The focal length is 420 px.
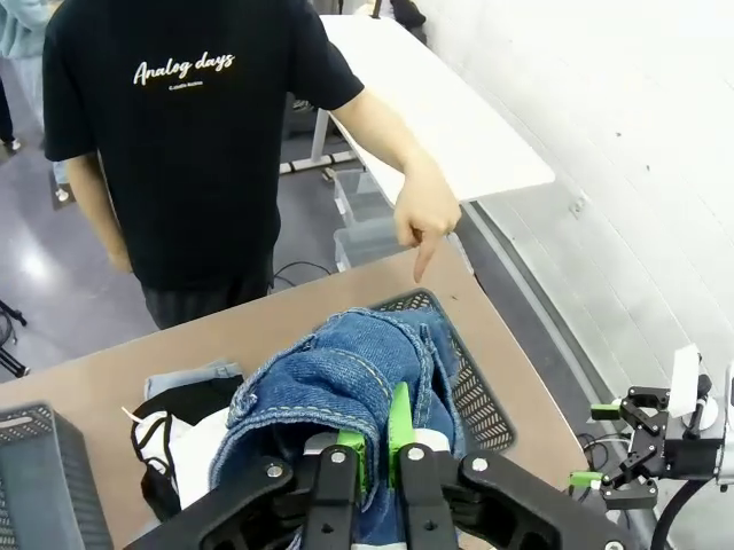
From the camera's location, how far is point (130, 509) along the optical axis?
0.514 meters

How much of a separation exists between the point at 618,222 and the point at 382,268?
122.1cm

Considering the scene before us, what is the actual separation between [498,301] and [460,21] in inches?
60.59

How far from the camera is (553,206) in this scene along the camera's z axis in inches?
71.84

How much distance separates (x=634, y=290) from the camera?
149.8 centimetres

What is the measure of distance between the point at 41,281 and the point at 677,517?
3.193m

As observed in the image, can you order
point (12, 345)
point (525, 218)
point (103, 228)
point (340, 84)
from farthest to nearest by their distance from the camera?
point (525, 218), point (12, 345), point (103, 228), point (340, 84)

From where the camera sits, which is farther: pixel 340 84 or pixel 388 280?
pixel 388 280

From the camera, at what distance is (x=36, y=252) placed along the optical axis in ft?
5.388

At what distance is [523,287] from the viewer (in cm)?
205.7

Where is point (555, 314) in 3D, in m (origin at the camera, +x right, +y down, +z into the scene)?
(0.968, 0.194, 1.954)

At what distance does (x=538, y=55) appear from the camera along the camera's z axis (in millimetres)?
1584

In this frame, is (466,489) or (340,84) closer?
(466,489)

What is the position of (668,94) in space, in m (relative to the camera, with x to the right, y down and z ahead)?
(1.084, -0.652, 1.094)

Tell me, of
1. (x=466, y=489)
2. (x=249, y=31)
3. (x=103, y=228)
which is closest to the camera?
(x=466, y=489)

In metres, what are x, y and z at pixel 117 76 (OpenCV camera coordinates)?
(-0.336, -0.272, 0.445)

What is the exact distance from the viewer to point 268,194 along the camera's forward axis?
0.765 metres

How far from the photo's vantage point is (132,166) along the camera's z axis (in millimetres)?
565

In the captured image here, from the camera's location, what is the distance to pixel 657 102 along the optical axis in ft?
3.763

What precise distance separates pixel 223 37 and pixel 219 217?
32.9cm

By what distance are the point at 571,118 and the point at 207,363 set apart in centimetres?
168.3

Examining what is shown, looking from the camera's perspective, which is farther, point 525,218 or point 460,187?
point 525,218

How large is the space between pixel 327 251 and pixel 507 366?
51.51 inches
